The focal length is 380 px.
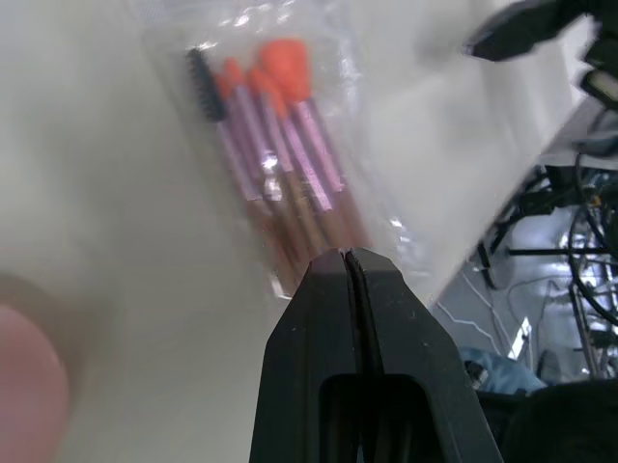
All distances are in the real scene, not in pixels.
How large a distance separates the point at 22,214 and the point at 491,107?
289 mm

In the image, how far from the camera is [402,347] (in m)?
0.061

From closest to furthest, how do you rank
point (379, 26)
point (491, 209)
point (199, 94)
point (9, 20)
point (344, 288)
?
point (344, 288) < point (9, 20) < point (199, 94) < point (379, 26) < point (491, 209)

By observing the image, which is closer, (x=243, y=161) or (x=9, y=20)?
(x=9, y=20)

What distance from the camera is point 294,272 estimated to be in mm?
144

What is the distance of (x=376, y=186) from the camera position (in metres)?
0.180

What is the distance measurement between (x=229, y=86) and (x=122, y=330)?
8.7 cm

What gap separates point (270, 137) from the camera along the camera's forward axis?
14.0 centimetres

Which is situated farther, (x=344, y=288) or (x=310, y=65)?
(x=310, y=65)

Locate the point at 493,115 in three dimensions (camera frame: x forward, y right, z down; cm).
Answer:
(28.0, 13.5, -8.3)

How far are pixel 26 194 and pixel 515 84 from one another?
34.4 centimetres

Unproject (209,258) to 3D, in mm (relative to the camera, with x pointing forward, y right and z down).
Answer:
(124, -33, 10)

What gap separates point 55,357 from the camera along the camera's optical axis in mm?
94

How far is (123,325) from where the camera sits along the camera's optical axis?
0.346 ft

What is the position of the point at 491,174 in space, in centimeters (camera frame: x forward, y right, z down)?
(26.8, 12.8, -3.8)

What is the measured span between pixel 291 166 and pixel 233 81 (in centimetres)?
3.6

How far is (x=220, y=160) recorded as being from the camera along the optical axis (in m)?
0.129

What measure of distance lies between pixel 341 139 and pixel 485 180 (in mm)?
141

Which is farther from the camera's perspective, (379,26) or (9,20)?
(379,26)

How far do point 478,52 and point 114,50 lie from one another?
16.5cm

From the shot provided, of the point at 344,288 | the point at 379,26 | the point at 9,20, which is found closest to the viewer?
the point at 344,288

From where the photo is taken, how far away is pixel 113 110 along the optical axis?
0.359 feet

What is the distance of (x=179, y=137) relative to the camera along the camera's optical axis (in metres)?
0.121
